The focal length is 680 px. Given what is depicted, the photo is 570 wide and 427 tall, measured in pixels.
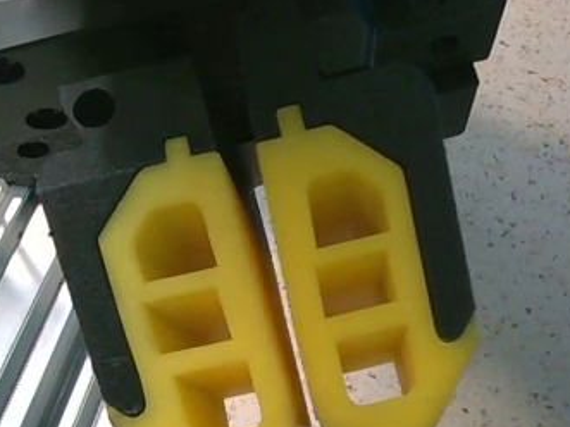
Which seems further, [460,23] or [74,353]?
[74,353]

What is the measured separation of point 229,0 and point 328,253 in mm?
40

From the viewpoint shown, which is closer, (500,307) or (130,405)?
(130,405)

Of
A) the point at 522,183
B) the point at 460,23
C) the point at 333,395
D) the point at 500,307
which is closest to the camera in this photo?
the point at 333,395

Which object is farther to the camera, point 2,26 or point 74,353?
point 74,353

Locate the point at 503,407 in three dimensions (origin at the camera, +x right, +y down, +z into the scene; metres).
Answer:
(0.083, 0.074, 0.249)

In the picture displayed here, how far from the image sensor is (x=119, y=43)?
10.3 centimetres

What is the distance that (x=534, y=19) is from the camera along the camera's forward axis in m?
0.385

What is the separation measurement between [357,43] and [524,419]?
19.6 cm

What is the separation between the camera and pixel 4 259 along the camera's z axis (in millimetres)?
314

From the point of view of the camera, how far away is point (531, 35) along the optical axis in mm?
377

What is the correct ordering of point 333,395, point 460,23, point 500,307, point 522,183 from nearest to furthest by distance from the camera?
1. point 333,395
2. point 460,23
3. point 500,307
4. point 522,183

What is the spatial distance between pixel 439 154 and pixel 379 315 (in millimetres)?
25

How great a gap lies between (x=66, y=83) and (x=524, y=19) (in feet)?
1.113

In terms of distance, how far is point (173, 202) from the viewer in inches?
3.84

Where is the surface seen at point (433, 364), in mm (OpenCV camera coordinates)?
(21, 22, 95)

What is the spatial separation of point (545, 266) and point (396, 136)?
21.5 centimetres

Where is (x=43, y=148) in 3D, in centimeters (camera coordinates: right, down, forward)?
(-4.3, -1.1, 12.4)

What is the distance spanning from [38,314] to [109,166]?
0.218 meters

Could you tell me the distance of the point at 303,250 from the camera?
0.096 m

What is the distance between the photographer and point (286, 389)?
9.7 cm

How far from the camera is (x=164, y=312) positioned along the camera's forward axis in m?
0.099

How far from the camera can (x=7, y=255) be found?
0.315 metres
